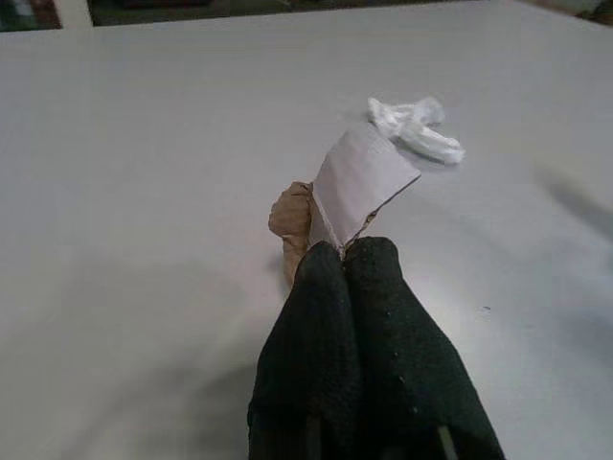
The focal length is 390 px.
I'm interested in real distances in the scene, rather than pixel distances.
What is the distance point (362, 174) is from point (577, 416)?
0.163 metres

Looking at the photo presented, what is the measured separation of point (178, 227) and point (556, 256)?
0.248m

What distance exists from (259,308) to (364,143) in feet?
0.388

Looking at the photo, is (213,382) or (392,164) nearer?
(392,164)

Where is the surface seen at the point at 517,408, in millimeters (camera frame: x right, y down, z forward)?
(95, 82, 176)

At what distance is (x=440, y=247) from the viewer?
251 millimetres

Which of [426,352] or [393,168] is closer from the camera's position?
[426,352]

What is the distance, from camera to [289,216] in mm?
134

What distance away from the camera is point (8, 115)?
1.053 feet

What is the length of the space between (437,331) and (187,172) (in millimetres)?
251

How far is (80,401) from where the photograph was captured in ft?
0.517

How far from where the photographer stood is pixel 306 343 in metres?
0.062

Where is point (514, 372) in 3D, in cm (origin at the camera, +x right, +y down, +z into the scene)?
(10.1, 7.0, 19.0)

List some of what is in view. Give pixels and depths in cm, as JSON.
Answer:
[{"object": "paper scrap", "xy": [360, 182], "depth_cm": 10.6}]

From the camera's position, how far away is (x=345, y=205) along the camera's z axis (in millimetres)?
108

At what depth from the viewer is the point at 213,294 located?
0.204 meters

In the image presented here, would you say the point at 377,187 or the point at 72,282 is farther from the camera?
the point at 72,282

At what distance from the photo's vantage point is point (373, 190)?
10.3 cm
